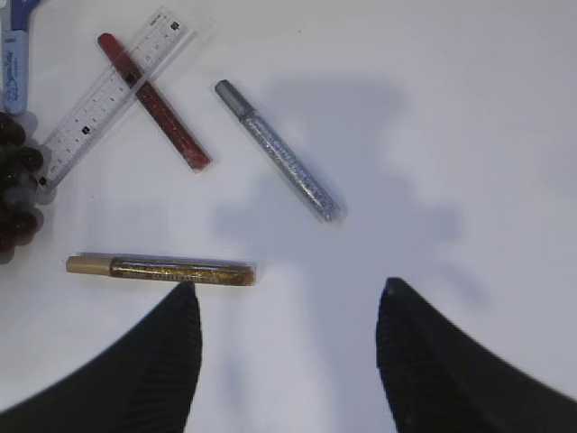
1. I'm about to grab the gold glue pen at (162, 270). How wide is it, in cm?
1.7 cm, roughly.
